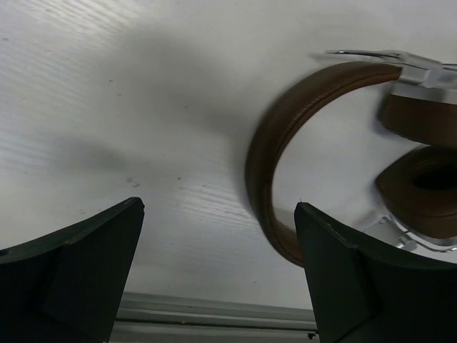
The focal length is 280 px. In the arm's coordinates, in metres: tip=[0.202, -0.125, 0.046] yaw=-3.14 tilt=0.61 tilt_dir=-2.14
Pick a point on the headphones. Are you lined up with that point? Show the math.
Headphones: pixel (416, 187)
Where the gripper would land if it went straight down: (199, 179)
Gap right in the image ≈ 0.153 m
Gap up in the image ≈ -0.012 m
Image right, in the arm's axes = (cos(yaw), sin(yaw)) = (cos(-3.14), sin(-3.14)) = (-1.000, -0.002)
Image up, in the arm's axes = (-sin(yaw), cos(yaw)) = (0.002, -1.000)
Move = gap right × image right + gap up × image up = 0.153 × (-1.000, -0.002) + (-0.012) × (0.002, -1.000) = (-0.153, 0.012) m
Target = tip + move = (0.202, -0.125) + (-0.153, 0.012) = (0.049, -0.113) m
Distance to move = √((-0.153)² + 0.012²) = 0.153 m
Lined up (within 0.02 m)? 0.153 ≥ 0.02, so no
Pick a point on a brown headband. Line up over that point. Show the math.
Brown headband: pixel (318, 89)
Where the gripper would land if it went straight down: (199, 179)
Gap right in the image ≈ 0.060 m
Gap up in the image ≈ 0.058 m
Image right, in the arm's axes = (cos(yaw), sin(yaw)) = (cos(-3.14), sin(-3.14)) = (-1.000, -0.002)
Image up, in the arm's axes = (-sin(yaw), cos(yaw)) = (0.002, -1.000)
Move = gap right × image right + gap up × image up = 0.060 × (-1.000, -0.002) + 0.058 × (0.002, -1.000) = (-0.060, -0.058) m
Target = tip + move = (0.202, -0.125) + (-0.060, -0.058) = (0.142, -0.183) m
Distance to move = √((-0.060)² + (-0.058)²) = 0.083 m
Already lined up (within 0.02 m)? 0.083 ≥ 0.02, so no
